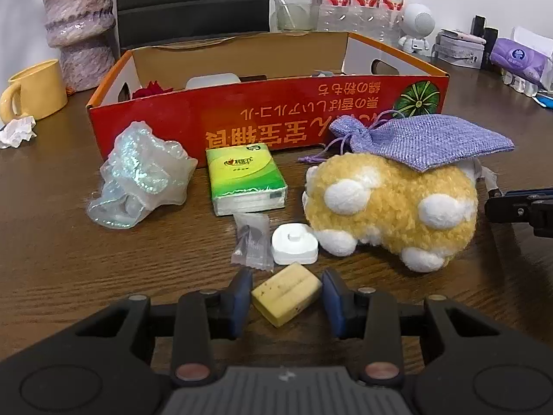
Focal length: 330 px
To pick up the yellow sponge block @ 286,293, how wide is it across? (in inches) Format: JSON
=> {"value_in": 0.9}
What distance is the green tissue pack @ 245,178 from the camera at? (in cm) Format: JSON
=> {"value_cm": 22.1}
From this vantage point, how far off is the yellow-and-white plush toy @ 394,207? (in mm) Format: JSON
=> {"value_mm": 164}
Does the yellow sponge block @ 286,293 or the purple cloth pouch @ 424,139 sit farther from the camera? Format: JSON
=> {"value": "purple cloth pouch"}
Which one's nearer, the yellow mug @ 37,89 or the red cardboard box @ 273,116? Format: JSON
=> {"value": "red cardboard box"}
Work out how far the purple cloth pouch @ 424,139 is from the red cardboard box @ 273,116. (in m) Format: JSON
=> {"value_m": 0.124}
